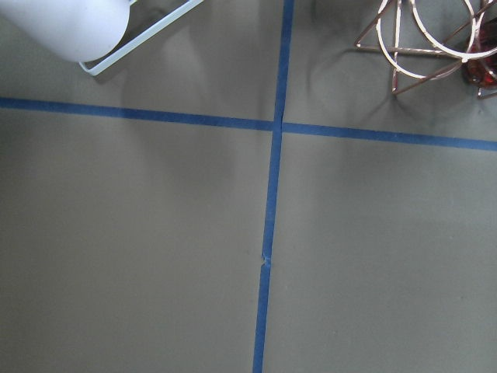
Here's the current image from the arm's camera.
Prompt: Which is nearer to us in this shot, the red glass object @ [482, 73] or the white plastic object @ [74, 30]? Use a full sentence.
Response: Looking at the red glass object @ [482, 73] and the white plastic object @ [74, 30], what sits nearer the lens is the white plastic object.

